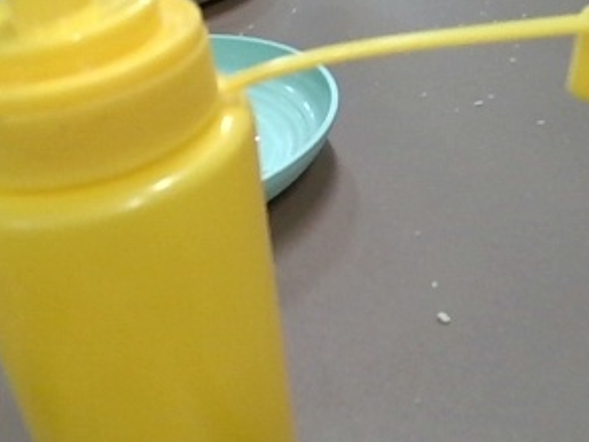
Estimate the camera's range to the yellow bottle at column 135, row 366. (Unit: inches) Digits only.
Answer: 4
What distance is there between point column 409, row 77 and the yellow bottle at column 135, row 366 (inches)? Digits only.
Answer: 14
Estimate depth: point column 409, row 77. (Unit: inches) Digits only.
Answer: 17
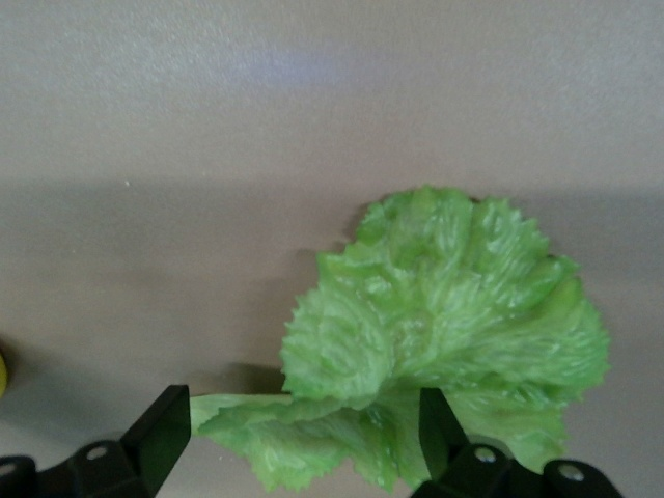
Estimate the camera's range to the ruffled green lettuce leaf at column 436, row 332. (Unit: inches) Digits only.
Answer: 6
What distance is there between point column 558, row 236 and the ruffled green lettuce leaf at column 436, row 332 (inches)? Digits only.
Answer: 2
Estimate depth: point column 558, row 236. (Unit: inches) Digits only.
Answer: 6
